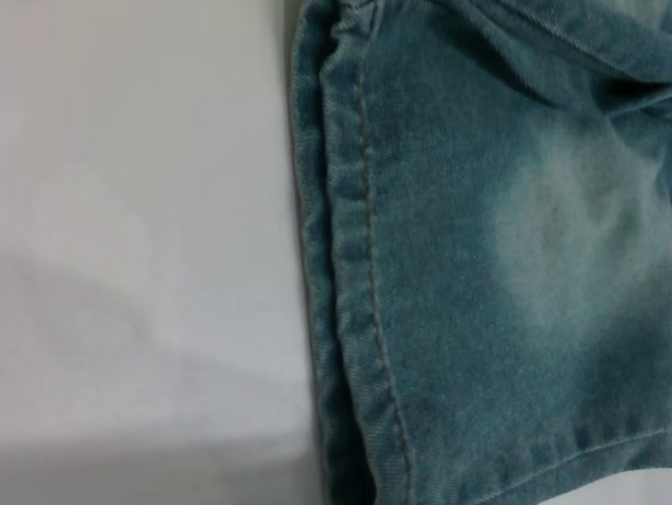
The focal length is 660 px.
Q1. So how far is point column 432, row 399 from the shorts at pixel column 503, row 253 in inches? Leave out the unit. If something is missing from the image, reply "N/A".
A1. 2.6

Q2. Out of point column 83, row 156 and point column 669, row 477, which is closer in?
A2. point column 83, row 156

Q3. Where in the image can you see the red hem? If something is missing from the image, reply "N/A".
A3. N/A

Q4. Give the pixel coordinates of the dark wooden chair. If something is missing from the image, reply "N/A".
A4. N/A

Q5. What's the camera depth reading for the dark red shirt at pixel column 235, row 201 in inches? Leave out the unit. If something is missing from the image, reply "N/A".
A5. N/A

